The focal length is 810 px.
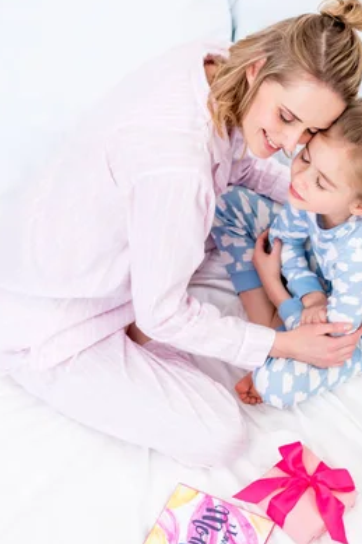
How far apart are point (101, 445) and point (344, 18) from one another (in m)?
0.75

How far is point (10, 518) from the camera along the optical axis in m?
1.18

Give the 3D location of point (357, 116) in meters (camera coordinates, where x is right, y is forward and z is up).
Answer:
(0.26, 1.18, 0.23)

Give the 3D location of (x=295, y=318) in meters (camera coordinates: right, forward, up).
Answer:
(0.21, 1.45, -0.08)

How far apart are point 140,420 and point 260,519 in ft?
0.83

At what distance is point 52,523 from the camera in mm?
1173

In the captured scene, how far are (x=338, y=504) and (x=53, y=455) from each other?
45 centimetres

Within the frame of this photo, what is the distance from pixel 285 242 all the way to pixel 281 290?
3.5 inches

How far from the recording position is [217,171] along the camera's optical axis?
4.24 ft

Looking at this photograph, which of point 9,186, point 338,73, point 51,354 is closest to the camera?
point 338,73

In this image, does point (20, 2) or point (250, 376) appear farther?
point (20, 2)

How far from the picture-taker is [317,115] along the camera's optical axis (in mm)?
1140

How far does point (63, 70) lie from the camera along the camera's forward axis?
1.66 metres

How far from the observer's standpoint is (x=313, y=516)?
1181 mm

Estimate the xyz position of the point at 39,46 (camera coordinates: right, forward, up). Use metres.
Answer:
(-0.29, 1.67, 0.46)

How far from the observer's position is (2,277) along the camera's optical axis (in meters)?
1.38

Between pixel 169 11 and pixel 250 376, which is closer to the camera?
pixel 250 376

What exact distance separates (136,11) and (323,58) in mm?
696

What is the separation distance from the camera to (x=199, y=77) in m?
1.22

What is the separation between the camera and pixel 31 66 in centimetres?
166

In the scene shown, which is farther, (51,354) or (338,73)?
(51,354)

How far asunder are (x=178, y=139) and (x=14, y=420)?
0.53 m

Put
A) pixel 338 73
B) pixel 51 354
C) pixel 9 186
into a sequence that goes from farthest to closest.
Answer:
pixel 9 186, pixel 51 354, pixel 338 73
